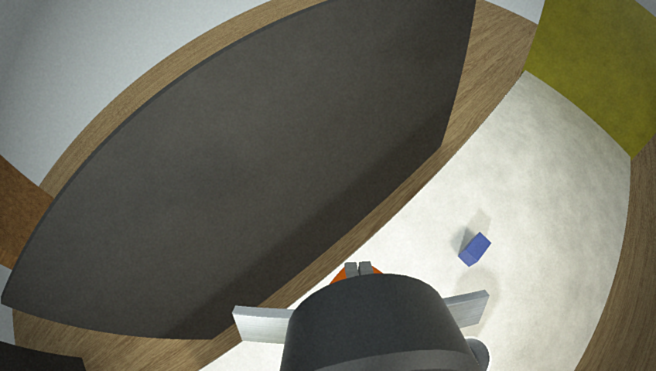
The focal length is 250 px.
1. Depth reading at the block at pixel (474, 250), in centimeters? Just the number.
35.1
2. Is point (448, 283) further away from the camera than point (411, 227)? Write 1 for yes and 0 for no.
0
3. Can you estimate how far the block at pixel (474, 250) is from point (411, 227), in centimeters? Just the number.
12.4
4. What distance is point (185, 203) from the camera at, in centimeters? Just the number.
43.2
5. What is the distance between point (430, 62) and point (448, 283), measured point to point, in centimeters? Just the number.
66.8
